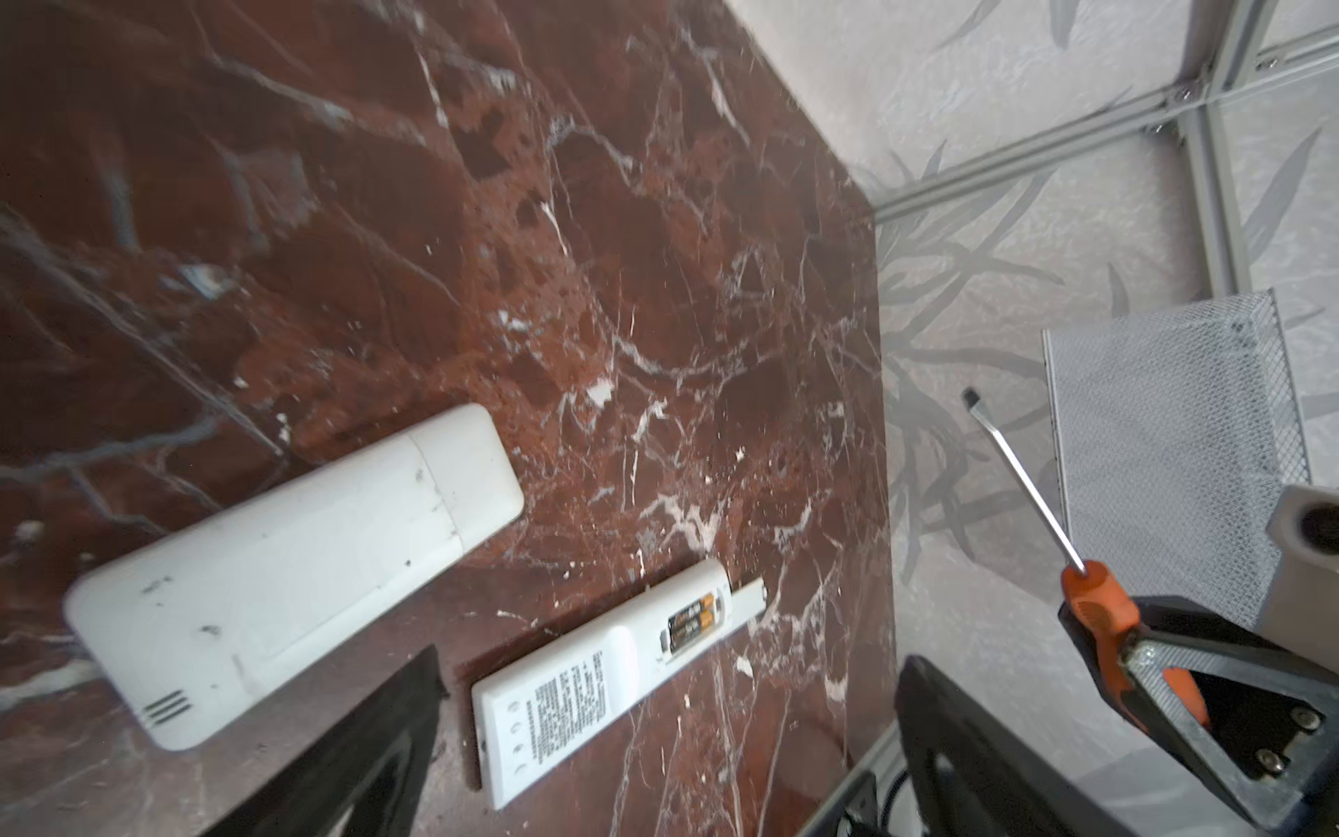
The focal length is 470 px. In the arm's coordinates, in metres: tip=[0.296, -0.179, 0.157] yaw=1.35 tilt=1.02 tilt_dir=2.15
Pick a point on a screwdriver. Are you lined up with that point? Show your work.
Screwdriver: pixel (1104, 608)
Going straight down, the gripper lands at: (400, 609)
Error right in the picture ~ 0.212 m
Error up in the picture ~ -0.007 m
Picture right, in the arm's axes = (cos(yaw), sin(yaw)) = (cos(1.35), sin(1.35)) = (0.219, 0.976)
Picture up, in the arm's axes = (-sin(yaw), cos(yaw)) = (-0.976, 0.219)
Move = error right * picture right + error up * picture up = 0.212 * (0.219, 0.976) + (-0.007) * (-0.976, 0.219) = (0.053, 0.205) m
Goal = tip + move = (0.296, -0.179) + (0.053, 0.205) = (0.349, 0.026) m
Length of the move = sqrt(0.053**2 + 0.205**2) = 0.212 m
Lined up (within 0.02 m)? 0.212 >= 0.02, so no
